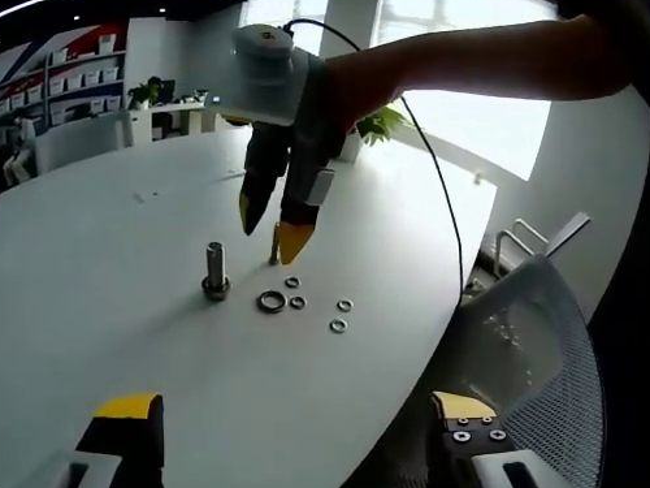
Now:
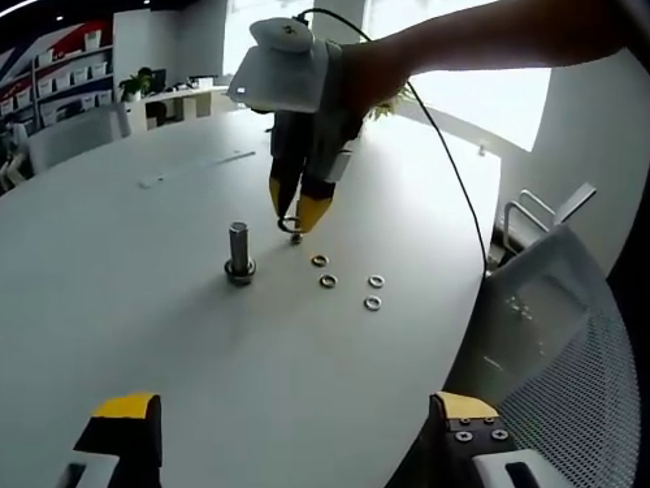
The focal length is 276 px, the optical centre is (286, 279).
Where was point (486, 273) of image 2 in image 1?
[463, 300]
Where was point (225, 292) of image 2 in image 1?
[201, 307]
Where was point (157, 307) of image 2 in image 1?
[137, 314]
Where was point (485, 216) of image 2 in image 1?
[470, 243]
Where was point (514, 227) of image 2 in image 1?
[505, 255]
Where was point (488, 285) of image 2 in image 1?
[463, 312]
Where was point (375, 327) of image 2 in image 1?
[339, 349]
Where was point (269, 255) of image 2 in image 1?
[245, 274]
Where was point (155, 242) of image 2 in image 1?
[142, 254]
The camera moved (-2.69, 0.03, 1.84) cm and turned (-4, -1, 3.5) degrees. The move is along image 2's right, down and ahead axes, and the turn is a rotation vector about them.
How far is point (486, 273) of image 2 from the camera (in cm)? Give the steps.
In image 1: (463, 300)
Lens distortion: too large to triangulate
Estimated depth ≈ 34.3 cm
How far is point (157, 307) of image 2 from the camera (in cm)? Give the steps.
In image 1: (137, 314)
Lens distortion: too large to triangulate
Estimated depth ≈ 26.4 cm
